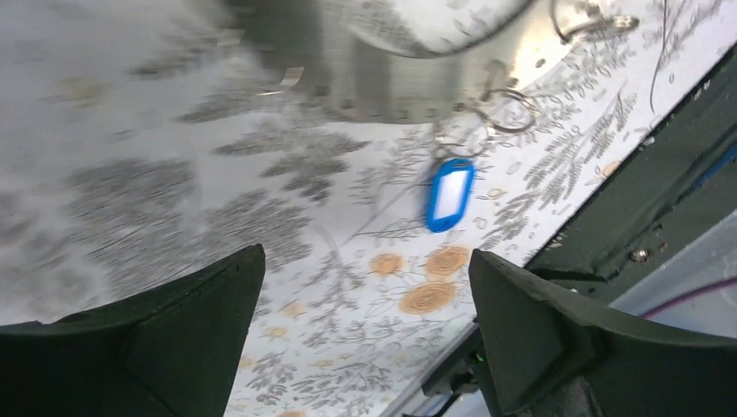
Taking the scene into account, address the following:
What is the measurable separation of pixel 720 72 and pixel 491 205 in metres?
0.115

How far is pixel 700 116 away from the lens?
0.183 m

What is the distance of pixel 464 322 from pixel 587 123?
0.592 ft

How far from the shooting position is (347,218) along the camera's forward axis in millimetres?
187

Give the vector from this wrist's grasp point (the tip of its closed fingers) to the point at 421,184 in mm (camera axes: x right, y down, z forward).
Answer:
(27, -32, 32)

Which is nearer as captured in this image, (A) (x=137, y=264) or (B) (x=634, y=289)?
(A) (x=137, y=264)

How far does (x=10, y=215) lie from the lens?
0.149 m

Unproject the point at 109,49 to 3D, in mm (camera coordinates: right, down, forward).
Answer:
(-81, -50, 114)

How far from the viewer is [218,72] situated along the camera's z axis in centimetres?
12.6

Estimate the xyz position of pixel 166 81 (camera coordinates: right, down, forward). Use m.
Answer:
(-0.068, -0.044, 0.124)

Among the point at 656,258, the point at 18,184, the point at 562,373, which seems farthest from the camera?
the point at 656,258

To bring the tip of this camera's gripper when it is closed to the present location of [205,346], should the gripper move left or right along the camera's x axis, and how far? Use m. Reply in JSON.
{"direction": "left", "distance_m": 0.043}

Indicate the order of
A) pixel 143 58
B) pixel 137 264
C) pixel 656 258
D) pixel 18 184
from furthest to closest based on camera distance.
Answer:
1. pixel 656 258
2. pixel 137 264
3. pixel 18 184
4. pixel 143 58

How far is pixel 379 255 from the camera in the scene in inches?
8.43

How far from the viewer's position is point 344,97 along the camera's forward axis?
5.54 inches

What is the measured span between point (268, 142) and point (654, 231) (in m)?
0.253

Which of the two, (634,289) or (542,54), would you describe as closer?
(542,54)

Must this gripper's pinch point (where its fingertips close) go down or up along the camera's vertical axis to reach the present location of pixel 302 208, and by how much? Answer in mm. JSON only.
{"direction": "up", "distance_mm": 20}

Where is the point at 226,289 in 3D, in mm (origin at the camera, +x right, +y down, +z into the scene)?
(-45, 24, 115)

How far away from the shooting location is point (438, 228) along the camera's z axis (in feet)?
0.660

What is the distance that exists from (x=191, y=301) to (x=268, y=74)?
0.080 m

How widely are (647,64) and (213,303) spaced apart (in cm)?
19.0

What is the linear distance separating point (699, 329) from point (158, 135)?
1.840 feet

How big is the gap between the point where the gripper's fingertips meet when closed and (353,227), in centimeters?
4.5

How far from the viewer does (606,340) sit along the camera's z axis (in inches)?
2.58

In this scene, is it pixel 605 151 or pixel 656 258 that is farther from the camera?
pixel 656 258

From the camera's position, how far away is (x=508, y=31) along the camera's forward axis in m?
0.135
